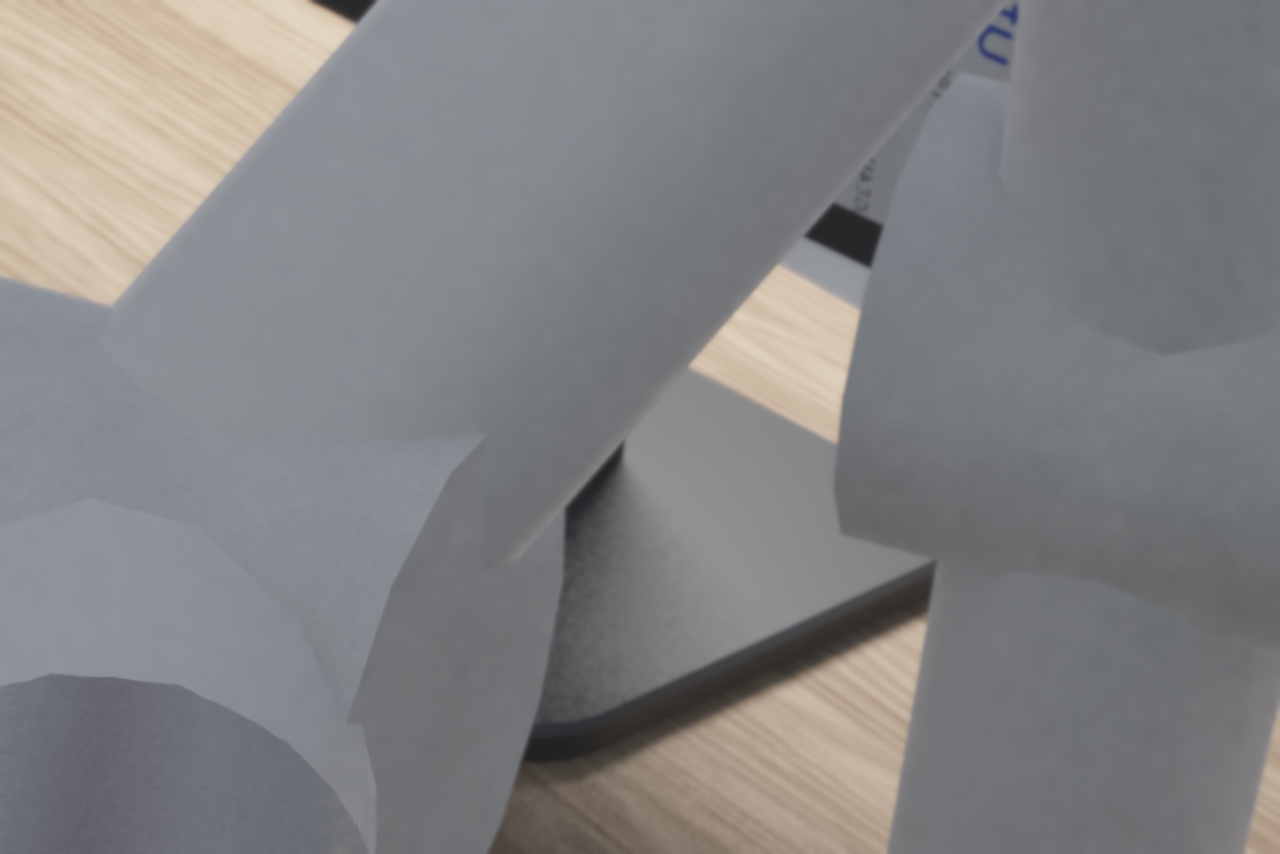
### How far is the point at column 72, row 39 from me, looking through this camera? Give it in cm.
approx. 107.6 cm

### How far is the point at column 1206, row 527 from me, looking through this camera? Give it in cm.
approx. 50.9 cm

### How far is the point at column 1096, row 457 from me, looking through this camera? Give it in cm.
approx. 50.9 cm

